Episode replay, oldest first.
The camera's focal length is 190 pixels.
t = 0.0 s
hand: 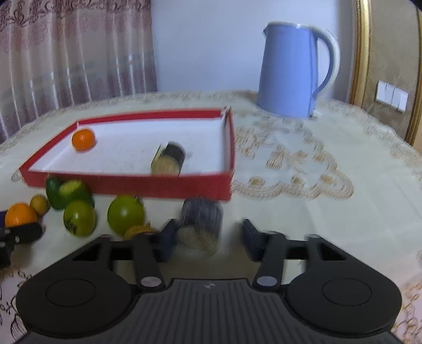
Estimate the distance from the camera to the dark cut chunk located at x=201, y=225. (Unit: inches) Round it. approximately 5 inches
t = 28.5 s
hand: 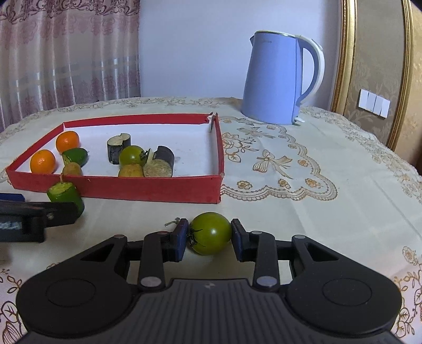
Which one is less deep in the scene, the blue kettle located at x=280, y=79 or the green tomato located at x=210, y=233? the green tomato
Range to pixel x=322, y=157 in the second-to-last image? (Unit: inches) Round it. approximately 11 inches
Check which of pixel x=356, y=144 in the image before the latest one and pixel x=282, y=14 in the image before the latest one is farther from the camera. pixel x=282, y=14 in the image before the latest one
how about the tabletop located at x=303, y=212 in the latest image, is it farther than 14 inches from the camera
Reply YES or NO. NO
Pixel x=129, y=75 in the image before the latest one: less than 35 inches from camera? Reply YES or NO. NO
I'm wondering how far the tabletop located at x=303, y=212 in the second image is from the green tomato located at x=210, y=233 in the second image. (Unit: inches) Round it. approximately 5 inches
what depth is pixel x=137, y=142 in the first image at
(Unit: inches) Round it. approximately 12 inches
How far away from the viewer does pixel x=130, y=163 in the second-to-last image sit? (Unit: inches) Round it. approximately 10 inches
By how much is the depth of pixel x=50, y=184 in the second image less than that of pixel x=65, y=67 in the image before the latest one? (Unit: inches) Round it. 22 inches
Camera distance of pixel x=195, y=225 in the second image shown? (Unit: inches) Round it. approximately 5 inches
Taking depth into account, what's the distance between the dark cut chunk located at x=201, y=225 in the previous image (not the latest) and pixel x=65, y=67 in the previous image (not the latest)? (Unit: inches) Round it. approximately 46 inches
